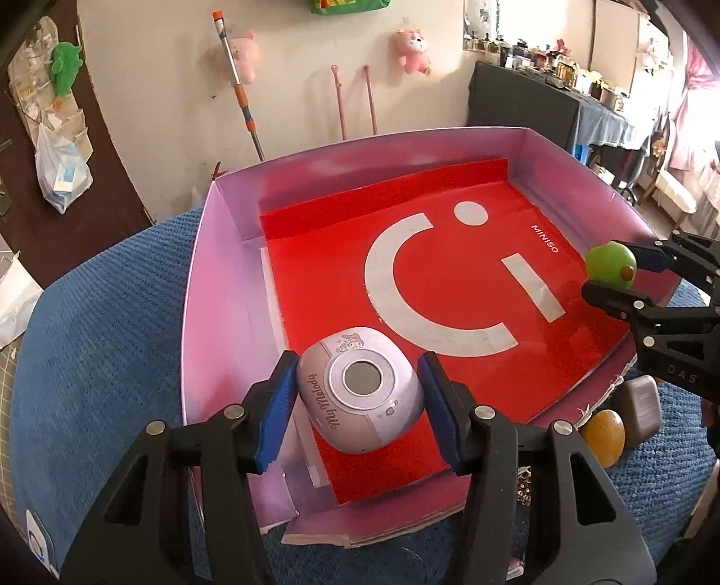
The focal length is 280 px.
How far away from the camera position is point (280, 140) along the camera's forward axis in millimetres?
1096

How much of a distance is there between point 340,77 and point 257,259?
114.8 cm

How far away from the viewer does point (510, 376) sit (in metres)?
0.142

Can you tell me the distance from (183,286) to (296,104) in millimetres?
1117

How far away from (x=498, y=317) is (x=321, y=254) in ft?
0.446

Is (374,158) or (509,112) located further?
(509,112)

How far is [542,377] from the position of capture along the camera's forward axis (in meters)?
0.138

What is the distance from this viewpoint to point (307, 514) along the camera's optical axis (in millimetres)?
104

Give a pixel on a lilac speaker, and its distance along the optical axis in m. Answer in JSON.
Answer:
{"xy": [360, 389], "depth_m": 0.095}

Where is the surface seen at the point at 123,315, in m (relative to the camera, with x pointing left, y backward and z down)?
(0.216, -0.188, 0.026)

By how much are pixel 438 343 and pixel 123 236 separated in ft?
4.161

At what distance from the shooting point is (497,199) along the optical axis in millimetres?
237

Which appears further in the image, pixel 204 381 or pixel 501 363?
pixel 501 363

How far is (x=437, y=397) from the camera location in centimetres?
8.6

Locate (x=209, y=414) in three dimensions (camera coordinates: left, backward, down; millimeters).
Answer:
(59, -91, 51)

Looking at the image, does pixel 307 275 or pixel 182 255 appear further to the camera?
pixel 182 255

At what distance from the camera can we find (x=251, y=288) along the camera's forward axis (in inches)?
7.64

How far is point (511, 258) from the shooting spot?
0.644ft
